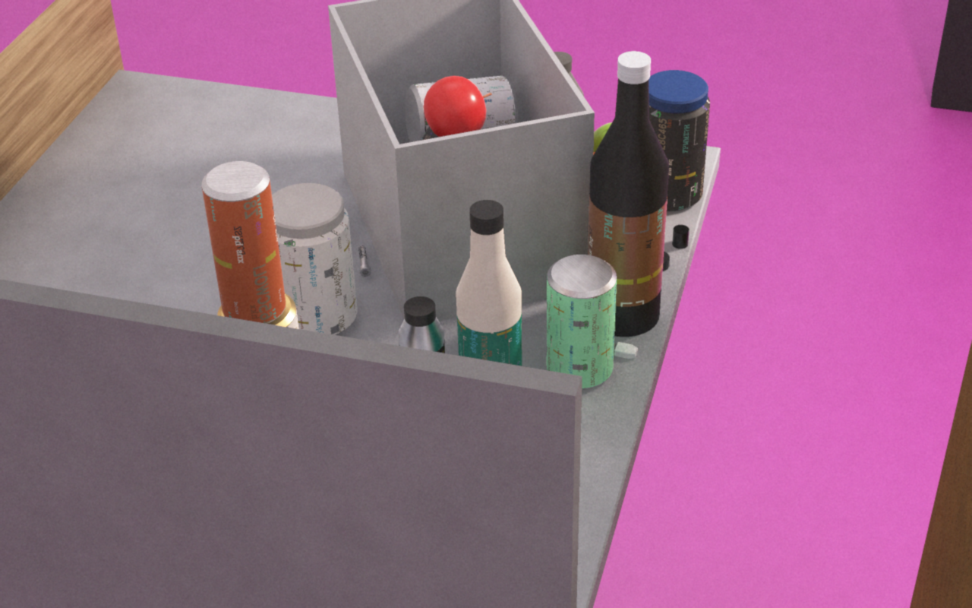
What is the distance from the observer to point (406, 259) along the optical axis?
1534 mm

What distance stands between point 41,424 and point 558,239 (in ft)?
1.982

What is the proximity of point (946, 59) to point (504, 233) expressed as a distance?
225.6cm

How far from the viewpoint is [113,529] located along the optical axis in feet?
3.997

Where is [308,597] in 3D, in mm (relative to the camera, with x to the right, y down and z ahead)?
(-139, 230, 1204)

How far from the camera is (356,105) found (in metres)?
1.622

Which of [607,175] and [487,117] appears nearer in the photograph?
[607,175]

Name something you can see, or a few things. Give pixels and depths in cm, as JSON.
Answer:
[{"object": "can", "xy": [244, 242], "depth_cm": 120.9}, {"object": "bolt", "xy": [364, 262], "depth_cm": 166.0}]

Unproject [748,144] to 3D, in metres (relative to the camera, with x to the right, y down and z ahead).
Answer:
(0.595, -0.361, 3.480)

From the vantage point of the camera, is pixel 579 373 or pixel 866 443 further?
pixel 866 443

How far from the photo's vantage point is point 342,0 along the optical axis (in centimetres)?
406.1

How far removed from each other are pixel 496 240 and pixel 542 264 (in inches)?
9.40

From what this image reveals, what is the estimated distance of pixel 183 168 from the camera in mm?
1829

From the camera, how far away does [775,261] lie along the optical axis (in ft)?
10.306

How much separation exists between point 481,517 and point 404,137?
79.5 centimetres

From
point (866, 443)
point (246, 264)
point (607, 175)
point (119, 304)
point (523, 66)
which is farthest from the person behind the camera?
point (866, 443)

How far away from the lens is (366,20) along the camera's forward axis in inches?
66.65

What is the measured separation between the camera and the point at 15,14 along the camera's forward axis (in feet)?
13.247
